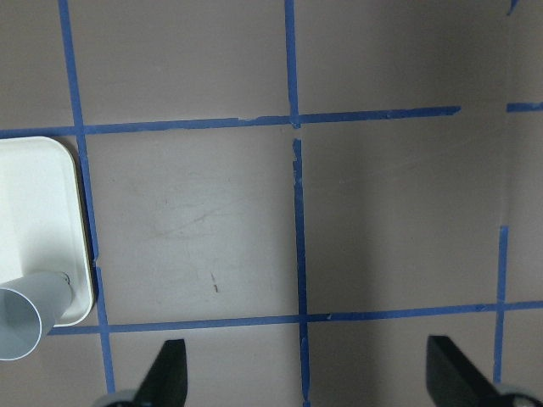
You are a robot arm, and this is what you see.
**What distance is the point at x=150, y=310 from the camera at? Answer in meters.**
The depth is 0.475 meters.

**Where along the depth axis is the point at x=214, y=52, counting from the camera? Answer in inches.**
16.8 inches from the camera.

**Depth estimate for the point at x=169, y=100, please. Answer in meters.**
0.435 meters or so.

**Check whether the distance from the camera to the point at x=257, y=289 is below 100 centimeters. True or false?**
true

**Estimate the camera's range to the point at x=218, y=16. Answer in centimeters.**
It's roughly 42.1 centimeters from the lens.

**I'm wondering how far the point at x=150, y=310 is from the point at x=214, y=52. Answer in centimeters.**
approx 30.9 centimeters

